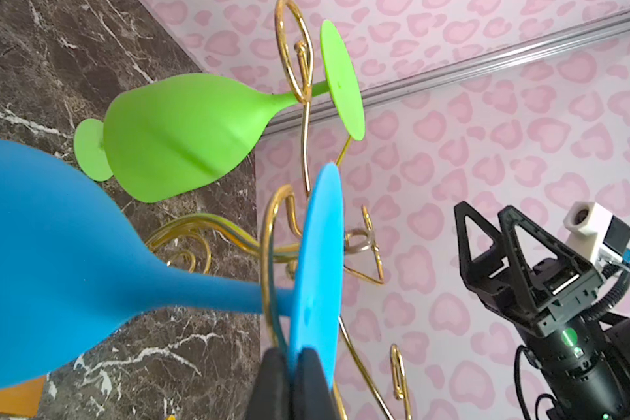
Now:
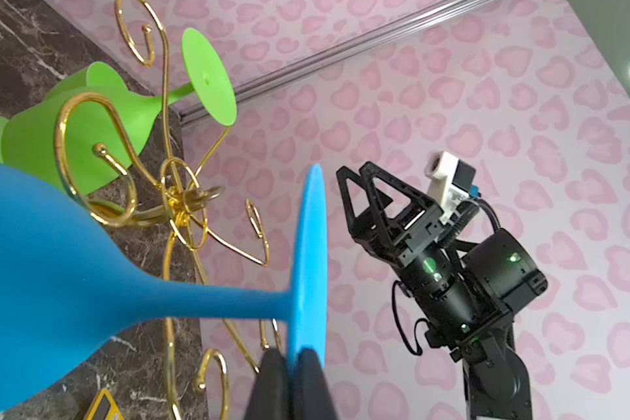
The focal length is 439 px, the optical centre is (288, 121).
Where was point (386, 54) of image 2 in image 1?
[479, 86]
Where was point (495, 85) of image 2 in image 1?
[608, 133]
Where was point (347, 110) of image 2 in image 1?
[431, 141]
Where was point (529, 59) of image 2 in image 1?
out of view
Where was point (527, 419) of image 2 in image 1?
out of view
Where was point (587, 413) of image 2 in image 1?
out of view
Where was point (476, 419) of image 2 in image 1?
out of view
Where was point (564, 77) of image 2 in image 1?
out of view
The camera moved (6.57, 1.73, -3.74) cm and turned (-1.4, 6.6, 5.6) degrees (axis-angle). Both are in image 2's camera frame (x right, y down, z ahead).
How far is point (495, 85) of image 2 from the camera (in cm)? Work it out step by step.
Match in image 1: (608, 133)
Lens distortion: small
With the camera's turn undone = (608, 133) rotated by (1.4, -6.6, -5.6) degrees = (536, 95)
Shift in x = 536 - 495 = 41 px
Pixels from centre = 536 - 288 = 248 px
Depth = (focal length * move right - pixels from centre * move ahead) / shift = (439 * 6.57 - 248 * (-3.74)) / 41 = (2884.23 - (-927.52)) / 41 = 3811.75 / 41 = 93.0 cm
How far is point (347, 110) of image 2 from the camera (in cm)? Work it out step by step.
Match in image 1: (431, 141)
Lens distortion: small
With the camera's turn undone = (431, 141) rotated by (1.4, -6.6, -5.6) degrees = (378, 119)
Shift in x = 378 - 347 = 31 px
Pixels from centre = 378 - 288 = 90 px
Depth = (focal length * move right - pixels from centre * move ahead) / shift = (439 * 6.57 - 90 * (-3.74)) / 31 = (2884.23 - (-336.6)) / 31 = 3220.83 / 31 = 103.9 cm
